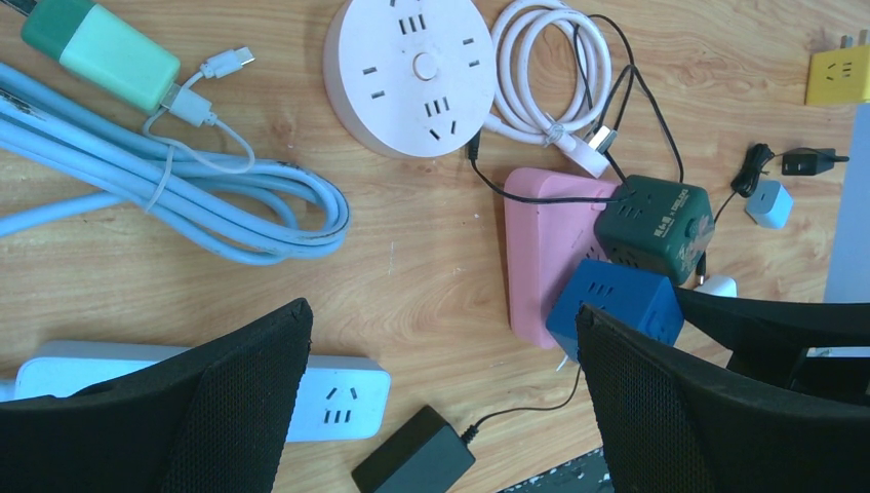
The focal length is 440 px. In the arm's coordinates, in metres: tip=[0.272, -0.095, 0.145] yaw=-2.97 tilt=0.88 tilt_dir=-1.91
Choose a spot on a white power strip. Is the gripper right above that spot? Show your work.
White power strip: at (343, 392)
Spot straight below the gripper: (327, 254)
Error right in the image: about 0.001 m
Error up in the image: about -0.078 m
Image right, in the arm's axes = (cos(yaw), sin(yaw)) = (cos(-2.97), sin(-2.97)) = (-0.985, -0.171)
Image up, in the arm's axes = (-sin(yaw), cos(yaw)) = (0.171, -0.985)
Move = error right * image right + error up * image up = 0.001 * (-0.985, -0.171) + (-0.078) * (0.171, -0.985) = (-0.014, 0.077) m
Target = tip + move = (0.272, -0.095) + (-0.014, 0.077) = (0.258, -0.018) m
Length of the move = sqrt((-0.014)^2 + 0.077^2) = 0.078 m
Lined up (within 0.02 m)? 0.078 >= 0.02, so no
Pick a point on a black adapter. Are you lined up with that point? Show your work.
Black adapter: at (421, 461)
Spot straight below the gripper: (327, 254)
Error right in the image: about 0.052 m
Error up in the image: about -0.137 m
Image right, in the arm's axes = (cos(yaw), sin(yaw)) = (cos(-2.97), sin(-2.97)) = (-0.985, -0.171)
Image up, in the arm's axes = (-sin(yaw), cos(yaw)) = (0.171, -0.985)
Move = error right * image right + error up * image up = 0.052 * (-0.985, -0.171) + (-0.137) * (0.171, -0.985) = (-0.075, 0.126) m
Target = tip + move = (0.272, -0.095) + (-0.075, 0.126) = (0.197, 0.031) m
Length of the move = sqrt((-0.075)^2 + 0.126^2) = 0.147 m
Lined up (within 0.02 m)? 0.147 >= 0.02, so no
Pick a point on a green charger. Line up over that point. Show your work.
Green charger: at (71, 30)
Spot straight below the gripper: (327, 254)
Error right in the image: about -0.107 m
Error up in the image: about 0.095 m
Image right, in the arm's axes = (cos(yaw), sin(yaw)) = (cos(-2.97), sin(-2.97)) = (-0.985, -0.171)
Image up, in the arm's axes = (-sin(yaw), cos(yaw)) = (0.171, -0.985)
Move = error right * image right + error up * image up = -0.107 * (-0.985, -0.171) + 0.095 * (0.171, -0.985) = (0.122, -0.075) m
Target = tip + move = (0.272, -0.095) + (0.122, -0.075) = (0.394, -0.170) m
Length of the move = sqrt(0.122^2 + (-0.075)^2) = 0.143 m
Lined up already (within 0.02 m)? 0.143 >= 0.02, so no
